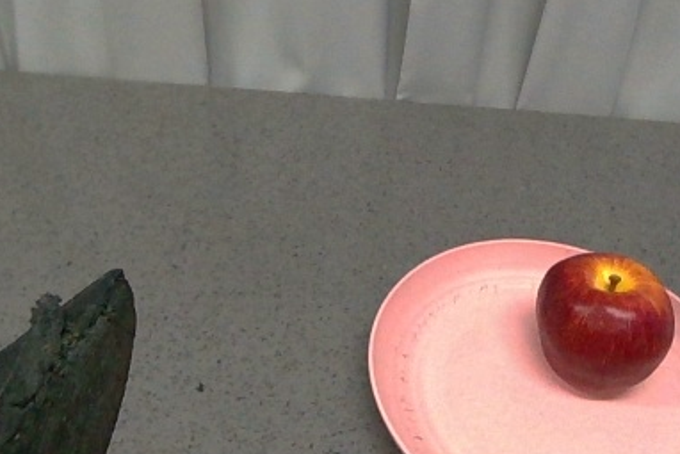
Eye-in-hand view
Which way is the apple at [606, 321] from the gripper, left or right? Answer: right
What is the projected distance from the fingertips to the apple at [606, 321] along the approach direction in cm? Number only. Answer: 22.2
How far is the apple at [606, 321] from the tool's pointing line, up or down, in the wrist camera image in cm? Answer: 20.6 down
